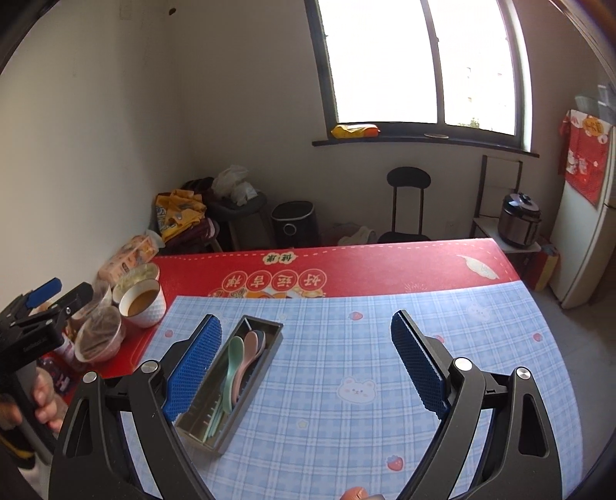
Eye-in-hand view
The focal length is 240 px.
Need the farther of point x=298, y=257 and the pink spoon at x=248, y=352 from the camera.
Point x=298, y=257.
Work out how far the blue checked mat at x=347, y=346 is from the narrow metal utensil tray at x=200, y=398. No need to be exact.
30 centimeters.
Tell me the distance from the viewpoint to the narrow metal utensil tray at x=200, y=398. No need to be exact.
35 centimeters.
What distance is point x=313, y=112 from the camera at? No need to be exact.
109 centimeters.
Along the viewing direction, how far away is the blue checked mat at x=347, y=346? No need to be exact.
43 centimeters.
